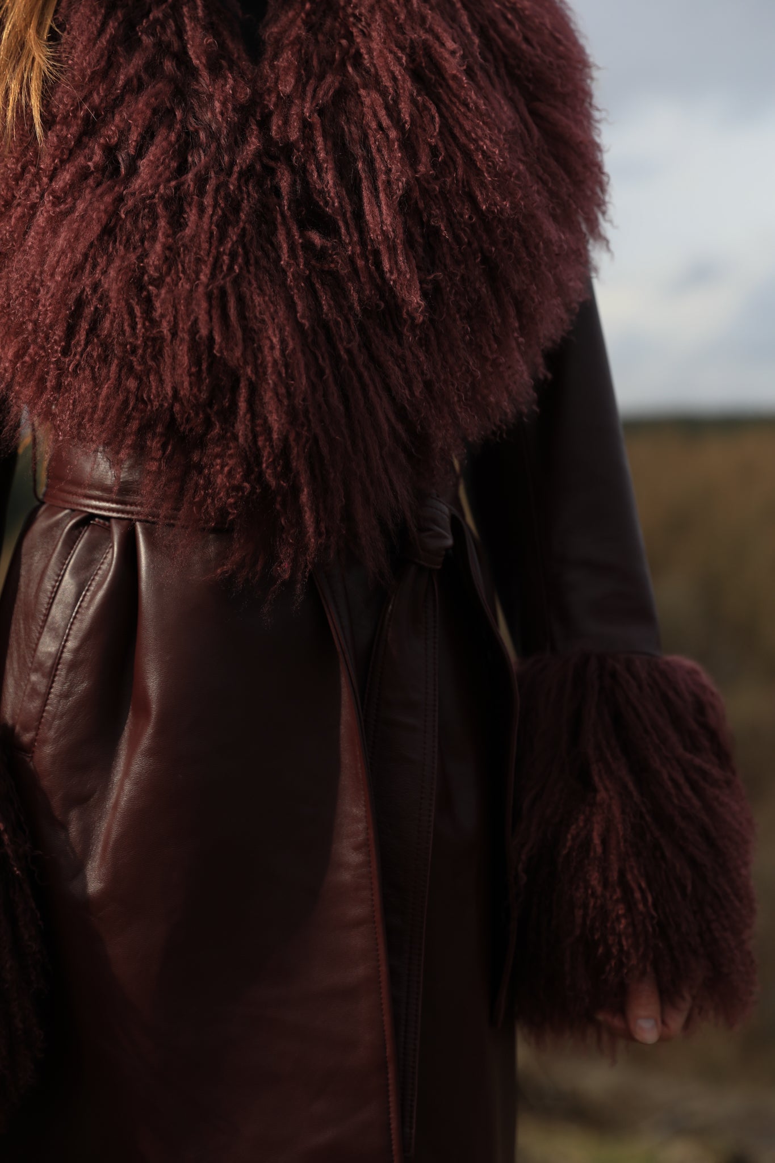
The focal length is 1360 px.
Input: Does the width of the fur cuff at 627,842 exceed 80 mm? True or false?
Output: True
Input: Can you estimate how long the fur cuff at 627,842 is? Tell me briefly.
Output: About 250 mm, I think.
